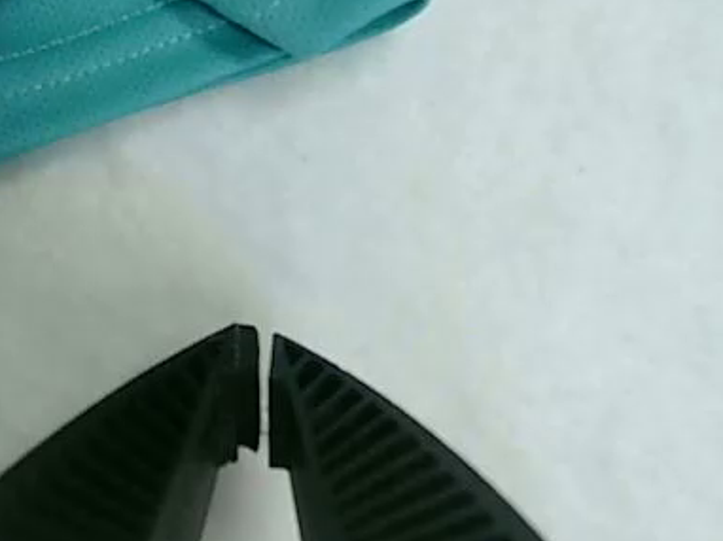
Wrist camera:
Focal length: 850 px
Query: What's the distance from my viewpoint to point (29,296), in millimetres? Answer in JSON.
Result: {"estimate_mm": 156}
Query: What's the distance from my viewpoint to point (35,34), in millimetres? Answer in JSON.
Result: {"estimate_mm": 153}
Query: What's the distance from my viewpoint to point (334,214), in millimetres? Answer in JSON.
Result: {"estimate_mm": 169}
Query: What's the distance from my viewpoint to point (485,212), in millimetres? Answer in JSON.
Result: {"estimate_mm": 175}
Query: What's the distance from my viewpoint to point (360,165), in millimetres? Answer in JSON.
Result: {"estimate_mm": 171}
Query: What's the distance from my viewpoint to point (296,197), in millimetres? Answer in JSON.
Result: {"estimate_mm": 168}
